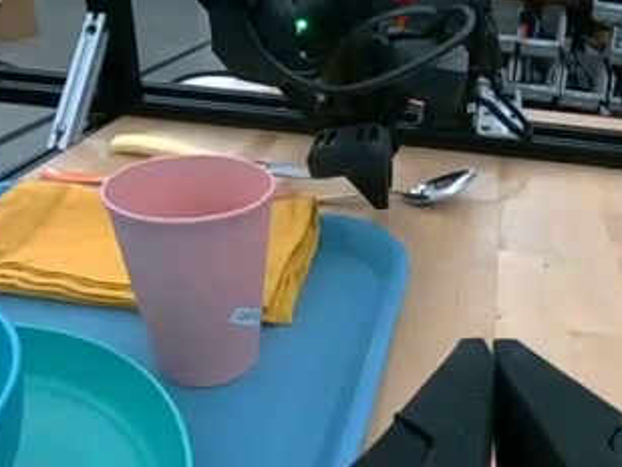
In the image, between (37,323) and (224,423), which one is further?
(37,323)

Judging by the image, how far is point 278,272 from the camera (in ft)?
1.41

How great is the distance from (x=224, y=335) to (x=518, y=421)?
0.904 feet

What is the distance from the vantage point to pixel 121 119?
0.77 m

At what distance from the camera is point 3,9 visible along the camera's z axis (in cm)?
394.3

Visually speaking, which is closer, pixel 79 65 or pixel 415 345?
pixel 415 345

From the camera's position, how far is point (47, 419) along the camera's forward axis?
0.33 metres

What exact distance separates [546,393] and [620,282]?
0.43 m

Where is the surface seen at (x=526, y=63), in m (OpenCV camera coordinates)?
(0.833, -0.661, 2.468)

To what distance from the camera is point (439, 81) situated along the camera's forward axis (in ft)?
1.61

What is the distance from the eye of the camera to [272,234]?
18.53 inches

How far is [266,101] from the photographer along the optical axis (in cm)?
76.6

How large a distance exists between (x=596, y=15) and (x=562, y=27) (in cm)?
18.7

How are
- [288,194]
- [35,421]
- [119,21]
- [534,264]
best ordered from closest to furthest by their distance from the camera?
1. [35,421]
2. [534,264]
3. [288,194]
4. [119,21]

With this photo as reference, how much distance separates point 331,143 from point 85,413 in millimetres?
230

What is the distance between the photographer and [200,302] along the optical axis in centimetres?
32.5

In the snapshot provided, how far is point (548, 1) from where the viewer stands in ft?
7.72

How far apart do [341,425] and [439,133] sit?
44.5 cm

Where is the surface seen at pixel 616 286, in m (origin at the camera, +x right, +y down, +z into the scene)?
(0.223, 0.039, 0.450)

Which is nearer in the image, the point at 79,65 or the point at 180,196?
the point at 180,196

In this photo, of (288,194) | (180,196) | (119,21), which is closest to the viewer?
(180,196)

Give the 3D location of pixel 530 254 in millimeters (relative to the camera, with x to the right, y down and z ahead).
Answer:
(172, 16, 495)

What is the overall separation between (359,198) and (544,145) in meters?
0.23
